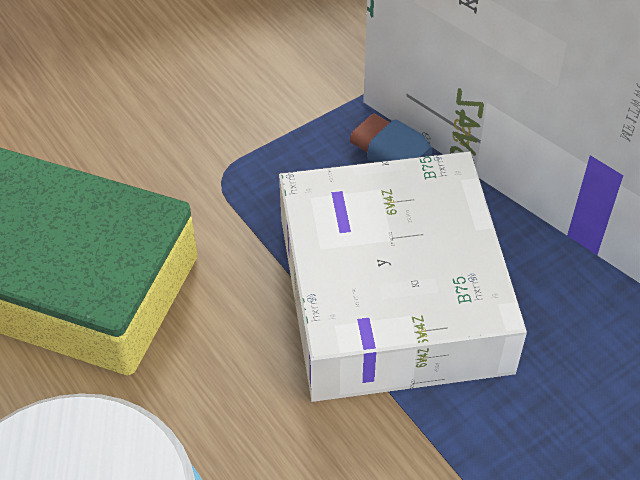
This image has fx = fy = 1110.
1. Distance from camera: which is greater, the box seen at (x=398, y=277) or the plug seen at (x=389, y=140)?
The plug, I'd say.
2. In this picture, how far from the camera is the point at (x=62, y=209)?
Around 378 mm.
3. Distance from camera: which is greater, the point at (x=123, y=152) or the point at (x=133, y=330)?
I think the point at (x=123, y=152).
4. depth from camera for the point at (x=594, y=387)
The camera is 370 mm from the point at (x=594, y=387).
